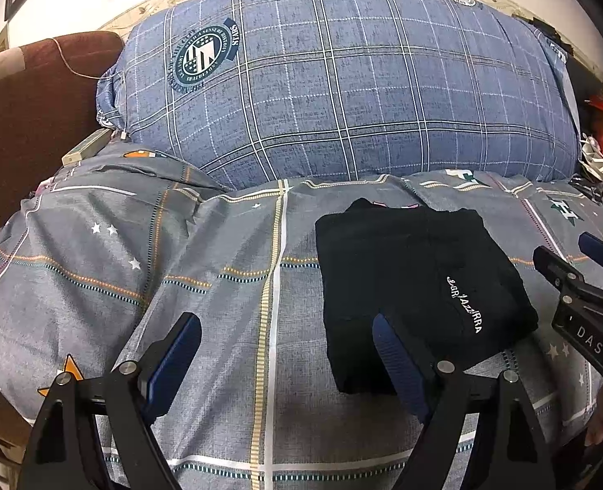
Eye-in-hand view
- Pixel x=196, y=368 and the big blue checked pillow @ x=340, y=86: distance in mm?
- ~455 millimeters.
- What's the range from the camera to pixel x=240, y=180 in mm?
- ~459 millimeters.
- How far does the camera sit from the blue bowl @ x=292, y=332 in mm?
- I can't spot any blue bowl.
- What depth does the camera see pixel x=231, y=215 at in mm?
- ~389 millimeters.
